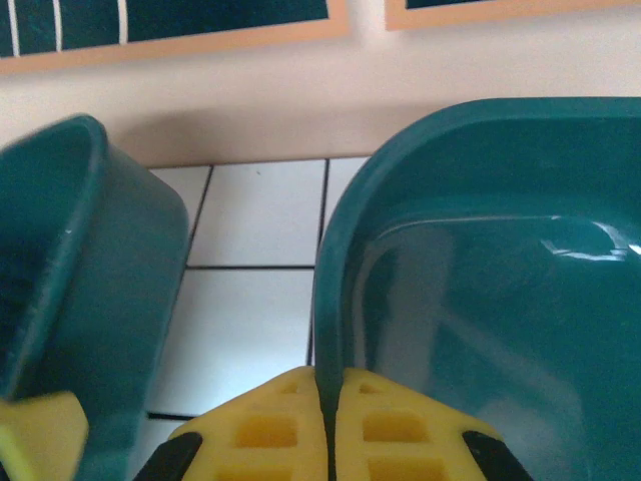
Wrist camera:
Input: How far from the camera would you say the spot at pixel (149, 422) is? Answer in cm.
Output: 23.3 cm
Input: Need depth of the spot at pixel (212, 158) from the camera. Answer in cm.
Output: 33.0 cm
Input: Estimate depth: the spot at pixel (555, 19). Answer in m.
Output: 0.212 m
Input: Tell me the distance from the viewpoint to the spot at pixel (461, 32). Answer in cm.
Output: 22.2 cm
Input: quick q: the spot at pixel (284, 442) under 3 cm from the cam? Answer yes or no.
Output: no
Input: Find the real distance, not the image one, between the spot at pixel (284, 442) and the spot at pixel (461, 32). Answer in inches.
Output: 9.2 in
